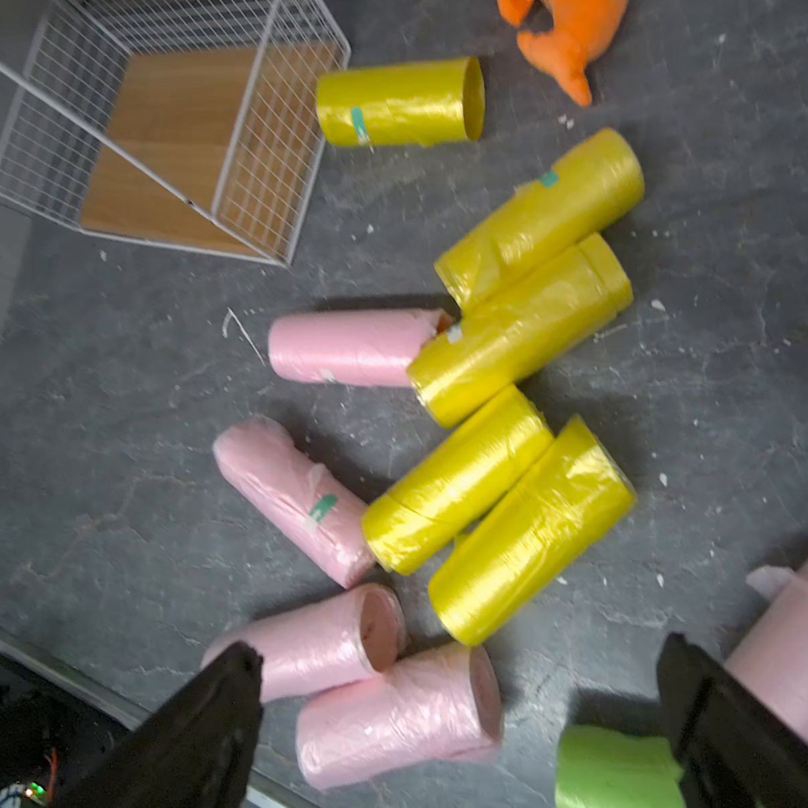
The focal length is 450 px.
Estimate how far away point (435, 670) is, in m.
0.272
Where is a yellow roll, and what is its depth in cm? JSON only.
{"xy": [571, 495], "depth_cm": 25.0}
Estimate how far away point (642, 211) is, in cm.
31.0
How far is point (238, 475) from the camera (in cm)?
32.6
